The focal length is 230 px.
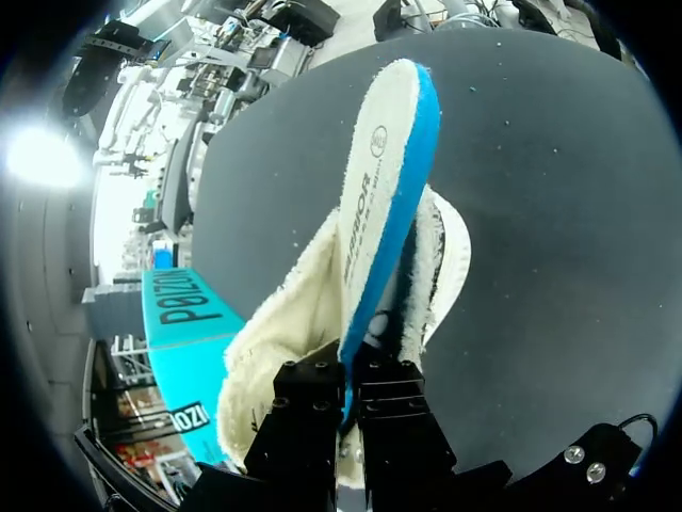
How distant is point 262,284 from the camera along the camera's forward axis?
26.7cm

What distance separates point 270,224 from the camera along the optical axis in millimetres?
255

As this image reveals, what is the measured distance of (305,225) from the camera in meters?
0.215

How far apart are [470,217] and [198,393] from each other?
36.6 cm

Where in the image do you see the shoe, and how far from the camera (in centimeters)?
(288, 320), 10.9 centimeters

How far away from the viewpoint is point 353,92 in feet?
0.579

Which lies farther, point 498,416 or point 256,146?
point 256,146

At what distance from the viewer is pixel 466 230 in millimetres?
123

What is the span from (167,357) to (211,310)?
127 millimetres

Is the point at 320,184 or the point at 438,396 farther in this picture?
the point at 320,184

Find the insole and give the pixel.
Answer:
(389,191)

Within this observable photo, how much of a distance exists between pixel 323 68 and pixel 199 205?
459 mm

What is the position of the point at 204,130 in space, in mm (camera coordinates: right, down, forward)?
(-758, -696, 863)

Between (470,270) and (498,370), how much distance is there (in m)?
0.070

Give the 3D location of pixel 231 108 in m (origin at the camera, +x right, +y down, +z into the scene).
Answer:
(-1.454, -1.937, 2.071)

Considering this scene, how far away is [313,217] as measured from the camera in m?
0.207

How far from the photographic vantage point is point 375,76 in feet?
0.523

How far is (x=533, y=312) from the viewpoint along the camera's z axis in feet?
0.321

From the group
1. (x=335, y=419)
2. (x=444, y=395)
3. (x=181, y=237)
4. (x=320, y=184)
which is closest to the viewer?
(x=335, y=419)
